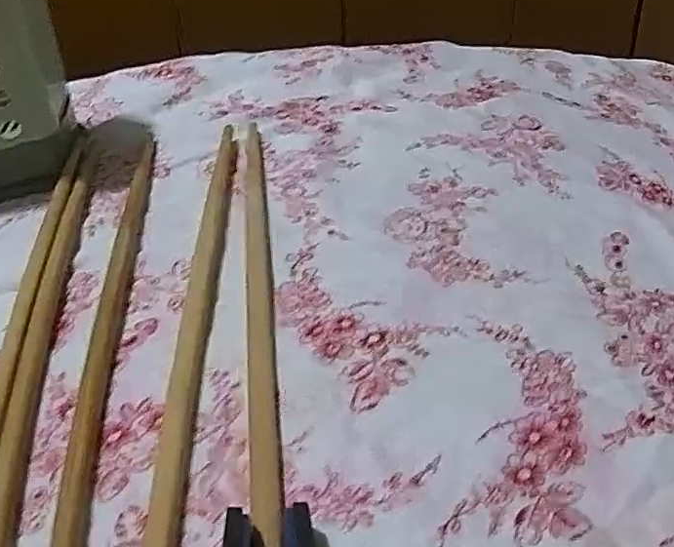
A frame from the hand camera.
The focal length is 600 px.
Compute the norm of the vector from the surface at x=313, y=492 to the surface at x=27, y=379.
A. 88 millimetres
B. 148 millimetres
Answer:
A
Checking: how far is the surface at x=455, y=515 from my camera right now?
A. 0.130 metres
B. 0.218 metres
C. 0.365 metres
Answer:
A
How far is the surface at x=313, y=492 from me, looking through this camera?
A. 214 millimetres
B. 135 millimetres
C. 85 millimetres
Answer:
B
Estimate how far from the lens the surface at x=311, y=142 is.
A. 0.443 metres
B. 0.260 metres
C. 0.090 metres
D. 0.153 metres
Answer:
B
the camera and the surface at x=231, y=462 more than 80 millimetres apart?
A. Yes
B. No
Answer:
A
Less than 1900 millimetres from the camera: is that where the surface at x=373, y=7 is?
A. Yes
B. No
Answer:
A
